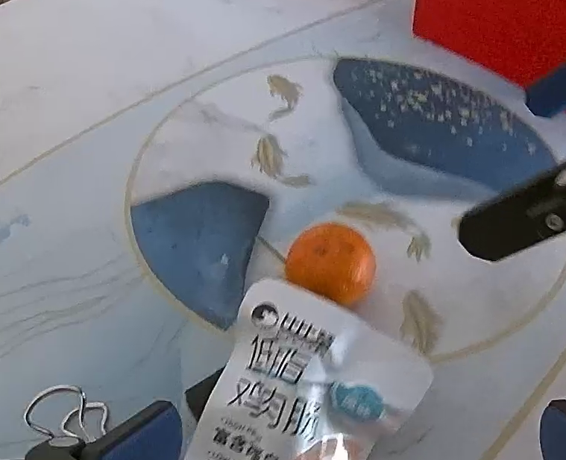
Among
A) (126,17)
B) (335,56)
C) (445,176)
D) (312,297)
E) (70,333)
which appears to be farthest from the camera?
(126,17)

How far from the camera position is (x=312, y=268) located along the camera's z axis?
22.0 centimetres

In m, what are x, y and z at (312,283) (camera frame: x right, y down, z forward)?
(0.011, 0.021, 0.220)

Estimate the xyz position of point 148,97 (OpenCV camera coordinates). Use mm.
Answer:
(-91, -88, 358)

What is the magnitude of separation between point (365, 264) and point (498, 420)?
8.3 centimetres

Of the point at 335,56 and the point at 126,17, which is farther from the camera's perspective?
the point at 126,17

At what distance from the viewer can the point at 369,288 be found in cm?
24.5

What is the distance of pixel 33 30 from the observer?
449mm

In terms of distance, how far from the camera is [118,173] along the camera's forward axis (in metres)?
0.31

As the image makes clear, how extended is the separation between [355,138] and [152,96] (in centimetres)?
14.0

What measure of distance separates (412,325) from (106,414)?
132mm

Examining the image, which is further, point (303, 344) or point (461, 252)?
point (461, 252)

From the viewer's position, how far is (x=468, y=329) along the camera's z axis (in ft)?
0.74

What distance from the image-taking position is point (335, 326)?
7.36 inches

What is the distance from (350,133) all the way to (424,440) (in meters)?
0.19

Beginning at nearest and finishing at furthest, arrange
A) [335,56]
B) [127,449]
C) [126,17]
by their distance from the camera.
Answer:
[127,449] → [335,56] → [126,17]

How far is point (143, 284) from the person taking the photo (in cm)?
25.1

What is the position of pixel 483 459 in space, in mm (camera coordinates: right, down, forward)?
(74, 86, 187)

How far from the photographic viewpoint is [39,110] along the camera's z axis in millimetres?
357

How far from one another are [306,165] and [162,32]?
0.21 meters

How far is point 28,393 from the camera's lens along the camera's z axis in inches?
8.38

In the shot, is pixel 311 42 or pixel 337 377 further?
pixel 311 42

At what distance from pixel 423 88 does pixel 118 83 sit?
0.688ft
